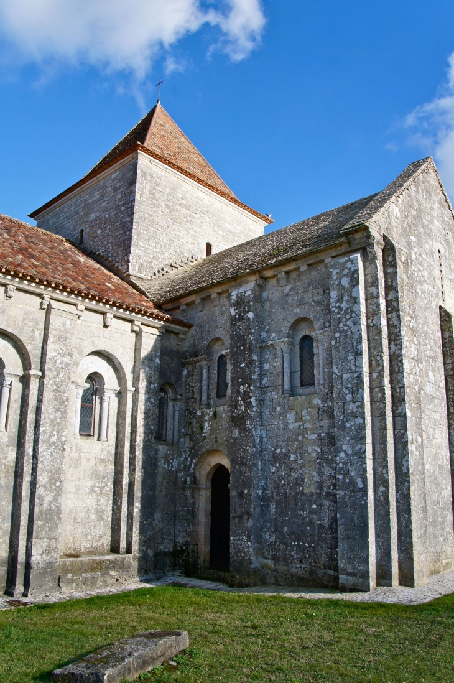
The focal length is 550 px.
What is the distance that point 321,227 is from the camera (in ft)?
46.7

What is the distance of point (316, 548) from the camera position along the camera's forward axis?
1116 cm

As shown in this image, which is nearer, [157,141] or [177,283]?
[177,283]

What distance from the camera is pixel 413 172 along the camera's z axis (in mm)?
14148

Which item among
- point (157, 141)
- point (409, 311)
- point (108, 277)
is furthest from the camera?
point (157, 141)

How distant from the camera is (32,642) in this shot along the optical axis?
23.8 ft

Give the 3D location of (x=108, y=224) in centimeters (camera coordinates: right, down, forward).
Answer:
(-411, -404, 1891)

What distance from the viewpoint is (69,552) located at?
12.1 meters

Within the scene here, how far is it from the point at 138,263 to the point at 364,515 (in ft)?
36.0

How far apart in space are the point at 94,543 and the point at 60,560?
50.8 inches

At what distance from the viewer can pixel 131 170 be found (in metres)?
18.9

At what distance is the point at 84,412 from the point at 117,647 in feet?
25.2

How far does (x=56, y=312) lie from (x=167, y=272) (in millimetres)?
6709

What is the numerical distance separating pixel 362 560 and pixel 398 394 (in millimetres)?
3251

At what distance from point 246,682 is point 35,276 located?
8.90 m

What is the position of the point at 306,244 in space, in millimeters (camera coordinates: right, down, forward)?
(1912, -2314, 13039)

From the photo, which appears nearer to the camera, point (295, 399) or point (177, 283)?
point (295, 399)

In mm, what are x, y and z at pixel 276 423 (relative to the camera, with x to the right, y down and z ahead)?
(1134, 1876, 12500)

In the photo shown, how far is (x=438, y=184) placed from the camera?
1527cm

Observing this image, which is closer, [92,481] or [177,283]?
[92,481]

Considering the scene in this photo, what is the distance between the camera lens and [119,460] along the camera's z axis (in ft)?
44.0

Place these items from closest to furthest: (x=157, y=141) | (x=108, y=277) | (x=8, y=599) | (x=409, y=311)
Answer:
(x=8, y=599) → (x=409, y=311) → (x=108, y=277) → (x=157, y=141)

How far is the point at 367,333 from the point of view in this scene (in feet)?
37.3
